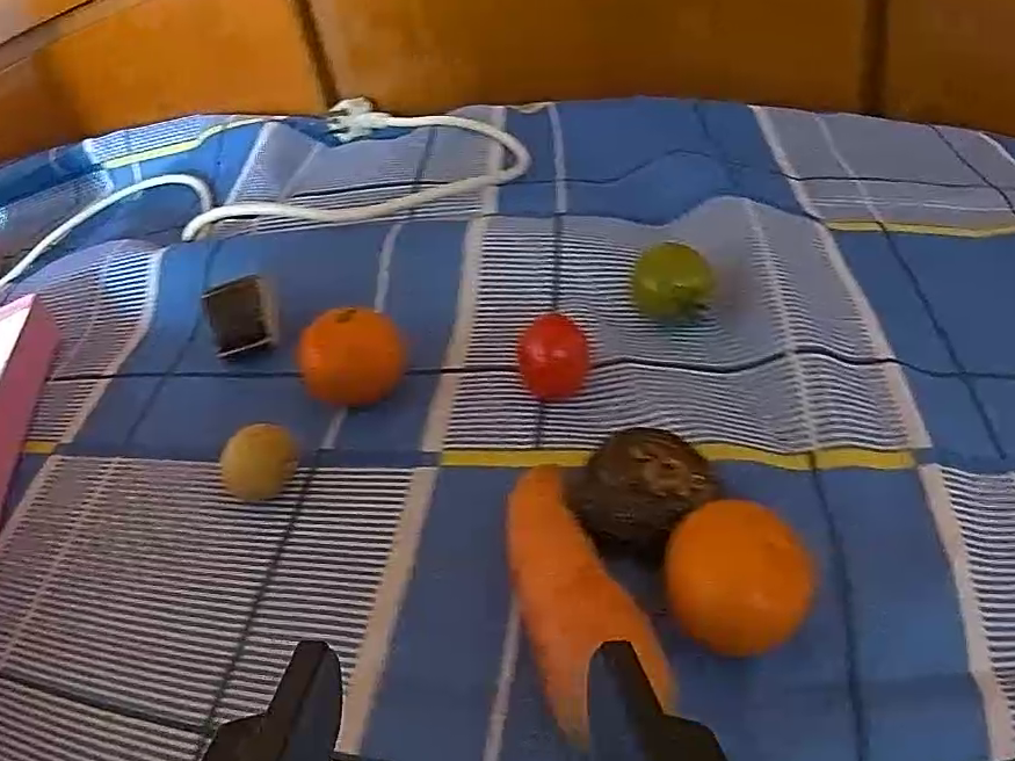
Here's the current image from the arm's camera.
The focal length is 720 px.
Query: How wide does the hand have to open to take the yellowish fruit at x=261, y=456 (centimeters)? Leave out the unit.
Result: 2.6
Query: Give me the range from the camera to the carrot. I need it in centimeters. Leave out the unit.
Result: 16.7
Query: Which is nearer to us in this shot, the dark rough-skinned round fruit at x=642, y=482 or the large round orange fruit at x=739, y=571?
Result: large round orange fruit
